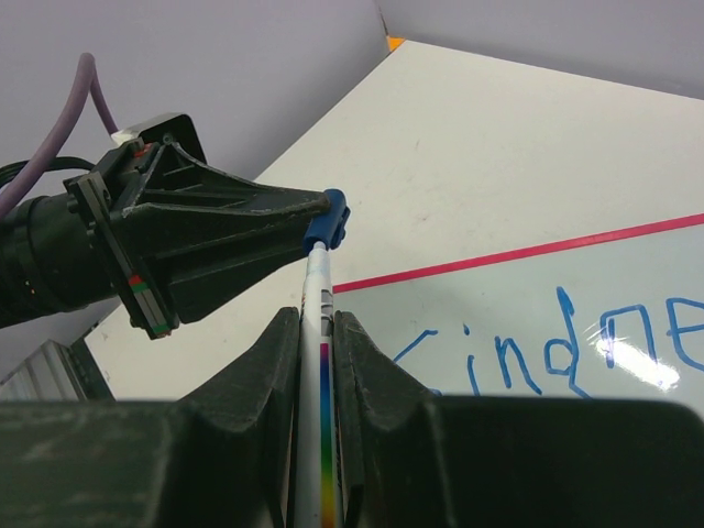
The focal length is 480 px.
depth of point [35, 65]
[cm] 53
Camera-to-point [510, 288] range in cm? 31
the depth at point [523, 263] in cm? 31
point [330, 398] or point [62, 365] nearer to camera point [330, 398]
